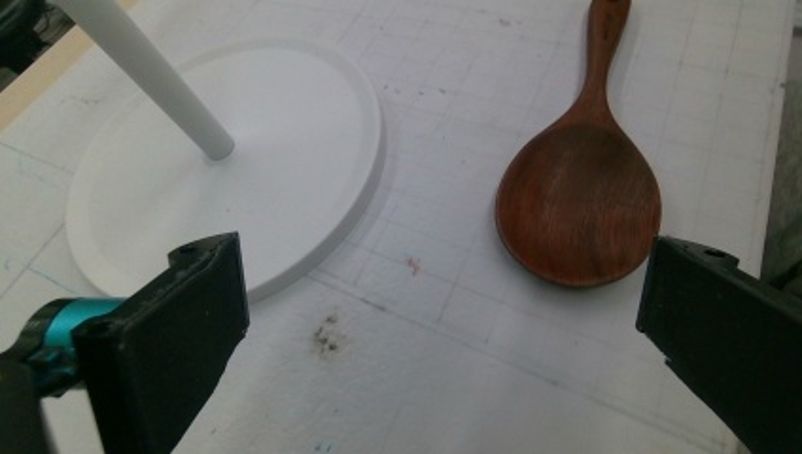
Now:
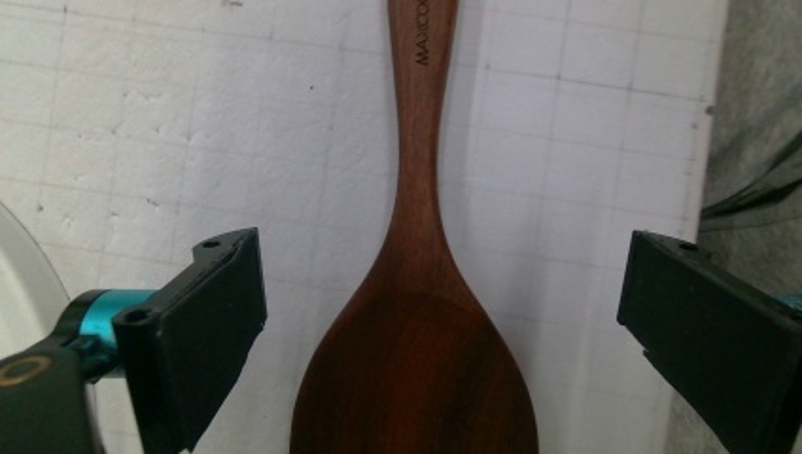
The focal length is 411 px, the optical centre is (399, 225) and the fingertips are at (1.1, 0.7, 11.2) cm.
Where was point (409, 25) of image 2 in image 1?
[599, 25]
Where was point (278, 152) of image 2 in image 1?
[515, 78]
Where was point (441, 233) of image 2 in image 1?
[606, 103]
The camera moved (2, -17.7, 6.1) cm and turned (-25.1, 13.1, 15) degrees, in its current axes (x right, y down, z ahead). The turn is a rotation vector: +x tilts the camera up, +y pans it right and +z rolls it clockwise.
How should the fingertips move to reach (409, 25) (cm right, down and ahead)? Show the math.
Match in image 1: (599, 25)
Lens distortion: small
With the camera's turn undone = (599, 25) rotated by (25.1, -13.1, -15) degrees = (448, -304)
Shift in y = -304 - 25 = -329 px
Pixels from centre = -304 - 225 = -529 px
Depth = (focal length * move down - pixels from centre * move ahead) / shift = (411 * (-17.7) - (-529) * 6.1) / (-329) = (-7274.7 - (-3226.9)) / (-329) = -4047.8 / (-329) = 12.3 cm
Right of the camera = (x - centre x) * depth / focal length = (409 - 399) * 12.3 / 411 = 0.3 cm
Down from the camera = (y - centre y) * depth / focal length = (25 - 225) * 12.3 / 411 = -6.0 cm
Offset = (right, down, depth) - fingertips = (0.3, -6.0, 12.3) - (1.1, 0.7, 11.2) = (-0.8, -6.7, 1.1) cm
Between the fingers? no
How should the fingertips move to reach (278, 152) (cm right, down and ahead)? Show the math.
Match in image 1: (515, 78)
Lens distortion: small
With the camera's turn undone = (515, 78) rotated by (25.1, -13.1, -15) degrees = (357, -194)
Shift in y = -194 - 152 = -346 px
Pixels from centre = -194 - 225 = -419 px
Depth = (focal length * move down - pixels from centre * move ahead) / shift = (411 * (-17.7) - (-419) * 6.1) / (-346) = (-7274.7 - (-2555.9)) / (-346) = -4718.8 / (-346) = 13.6 cm
Right of the camera = (x - centre x) * depth / focal length = (278 - 399) * 13.6 / 411 = -4.0 cm
Down from the camera = (y - centre y) * depth / focal length = (152 - 225) * 13.6 / 411 = -2.4 cm
Offset = (right, down, depth) - fingertips = (-4.0, -2.4, 13.6) - (1.1, 0.7, 11.2) = (-5.1, -3.1, 2.4) cm
Between the fingers? no
